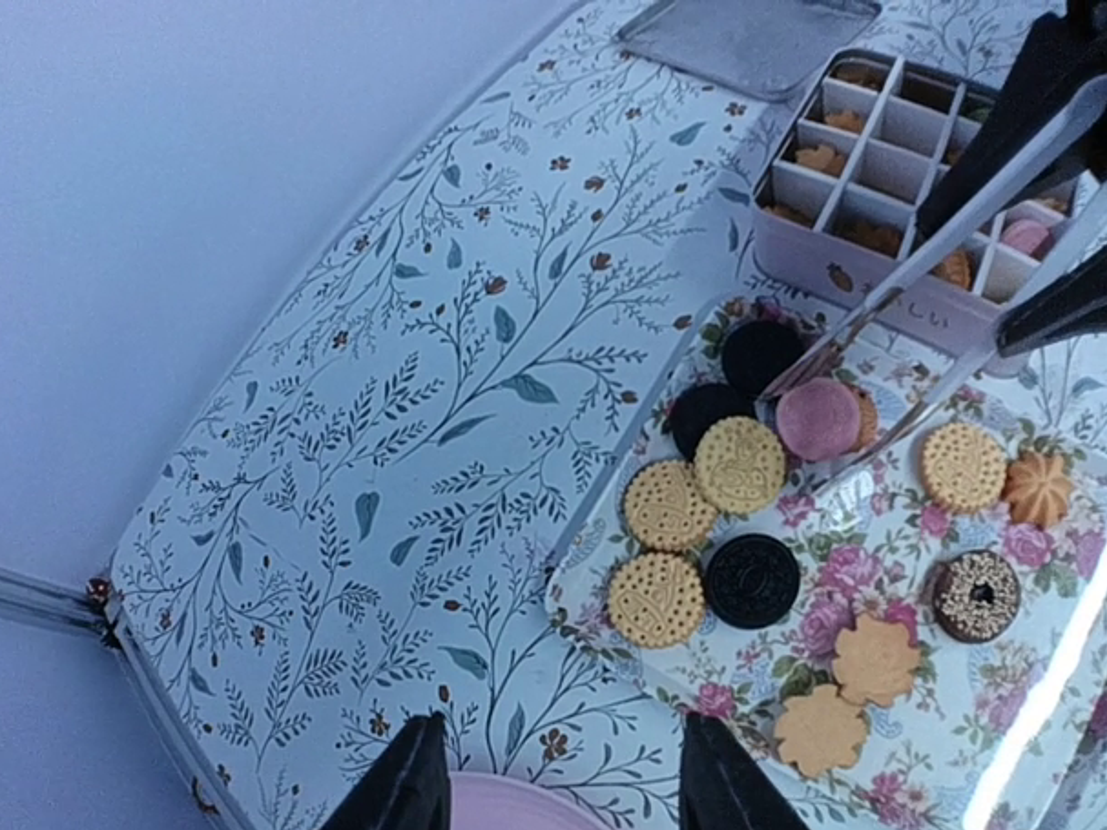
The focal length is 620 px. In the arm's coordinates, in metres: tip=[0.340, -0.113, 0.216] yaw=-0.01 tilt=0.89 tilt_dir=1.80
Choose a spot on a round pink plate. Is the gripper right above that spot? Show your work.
Round pink plate: pixel (513, 829)
Spot straight below the gripper: (688, 704)
Error right in the picture ≈ -0.089 m
Error up in the picture ≈ -0.067 m
Picture right, in the arm's axes = (cos(yaw), sin(yaw)) = (cos(-0.01), sin(-0.01)) = (1.000, -0.010)
Picture up, in the arm's axes = (-sin(yaw), cos(yaw)) = (0.010, 1.000)
Move = error right × picture right + error up × picture up = -0.089 × (1.000, -0.010) + (-0.067) × (0.010, 1.000) = (-0.090, -0.066) m
Goal = tip + move = (0.340, -0.113) + (-0.090, -0.066) = (0.250, -0.179) m
Length of the move = √((-0.090)² + (-0.066)²) = 0.112 m
Lined up (within 0.02 m)? 0.112 ≥ 0.02, so no
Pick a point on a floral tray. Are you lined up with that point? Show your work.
Floral tray: pixel (962, 767)
Spot straight below the gripper: (688, 704)
Error right in the picture ≈ 0.132 m
Error up in the picture ≈ -0.048 m
Picture right, in the arm's axes = (cos(yaw), sin(yaw)) = (cos(-0.01), sin(-0.01)) = (1.000, -0.010)
Picture up, in the arm's axes = (-sin(yaw), cos(yaw)) = (0.010, 1.000)
Move = error right × picture right + error up × picture up = 0.132 × (1.000, -0.010) + (-0.048) × (0.010, 1.000) = (0.132, -0.049) m
Goal = tip + move = (0.340, -0.113) + (0.132, -0.049) = (0.472, -0.162) m
Length of the move = √(0.132² + (-0.049)²) = 0.141 m
Lined up (within 0.02 m)? 0.141 ≥ 0.02, so no
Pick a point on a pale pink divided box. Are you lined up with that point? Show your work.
Pale pink divided box: pixel (918, 114)
Spot straight below the gripper: (688, 704)
Error right in the picture ≈ 0.184 m
Error up in the picture ≈ 0.315 m
Picture right, in the arm's axes = (cos(yaw), sin(yaw)) = (cos(-0.01), sin(-0.01)) = (1.000, -0.010)
Picture up, in the arm's axes = (-sin(yaw), cos(yaw)) = (0.010, 1.000)
Move = error right × picture right + error up × picture up = 0.184 × (1.000, -0.010) + 0.315 × (0.010, 1.000) = (0.187, 0.313) m
Goal = tip + move = (0.340, -0.113) + (0.187, 0.313) = (0.527, 0.200) m
Length of the move = √(0.187² + 0.313²) = 0.365 m
Lined up (within 0.02 m)? 0.365 ≥ 0.02, so no
